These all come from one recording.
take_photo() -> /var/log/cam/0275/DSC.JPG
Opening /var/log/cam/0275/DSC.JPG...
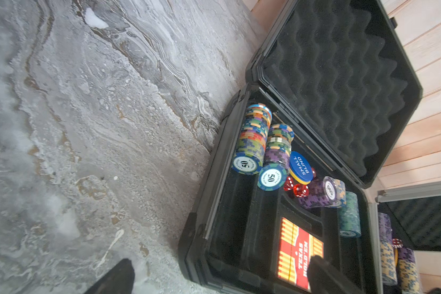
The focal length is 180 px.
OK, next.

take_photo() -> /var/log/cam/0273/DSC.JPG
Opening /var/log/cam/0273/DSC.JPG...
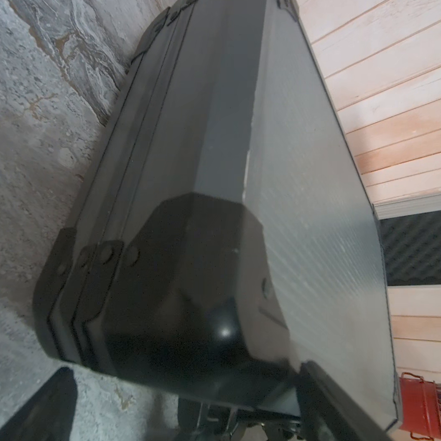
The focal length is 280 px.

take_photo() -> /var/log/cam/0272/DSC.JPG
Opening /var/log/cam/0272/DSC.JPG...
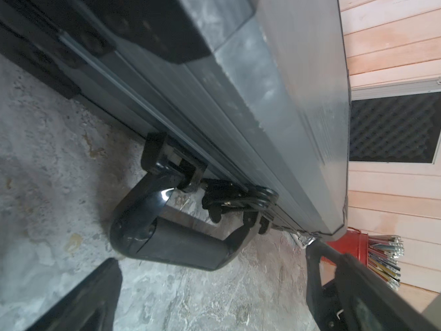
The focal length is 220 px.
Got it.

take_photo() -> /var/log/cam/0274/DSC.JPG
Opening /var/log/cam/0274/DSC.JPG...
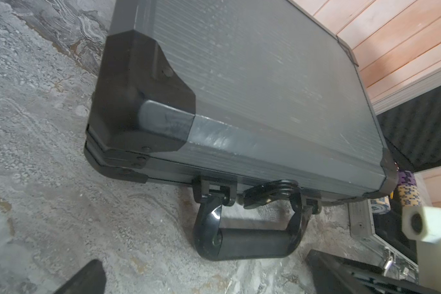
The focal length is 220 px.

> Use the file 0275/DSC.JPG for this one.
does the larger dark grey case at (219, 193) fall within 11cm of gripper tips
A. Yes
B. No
A.
